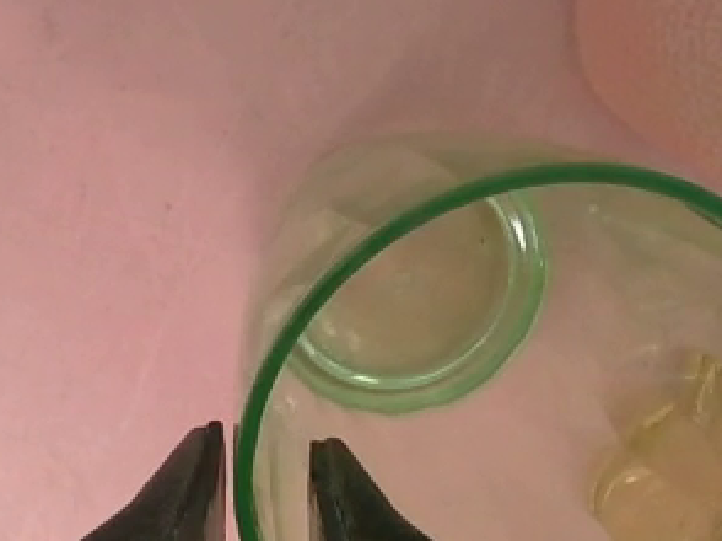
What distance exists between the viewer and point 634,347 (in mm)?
207

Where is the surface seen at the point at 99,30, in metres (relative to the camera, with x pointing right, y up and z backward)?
(-0.052, 0.047, -0.190)

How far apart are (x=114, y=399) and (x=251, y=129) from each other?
67 mm

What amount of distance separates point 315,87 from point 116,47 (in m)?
0.041

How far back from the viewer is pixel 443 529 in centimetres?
21.3

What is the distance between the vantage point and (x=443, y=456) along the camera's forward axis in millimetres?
215

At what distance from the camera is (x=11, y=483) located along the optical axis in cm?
20.9

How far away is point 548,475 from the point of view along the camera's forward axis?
216mm

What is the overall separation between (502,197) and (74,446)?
0.354 ft

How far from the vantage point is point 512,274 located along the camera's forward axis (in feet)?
0.686

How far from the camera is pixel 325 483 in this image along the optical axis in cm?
11.7

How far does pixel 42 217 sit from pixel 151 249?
2.3 cm

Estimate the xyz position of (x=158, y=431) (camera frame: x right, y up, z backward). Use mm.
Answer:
(-46, -37, -215)

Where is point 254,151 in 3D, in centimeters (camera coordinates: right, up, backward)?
(-2.3, 2.5, -20.4)

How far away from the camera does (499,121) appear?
0.215 m

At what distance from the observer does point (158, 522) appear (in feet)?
0.327

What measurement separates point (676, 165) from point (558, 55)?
0.128ft

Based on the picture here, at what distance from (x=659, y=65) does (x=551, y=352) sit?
0.068 metres
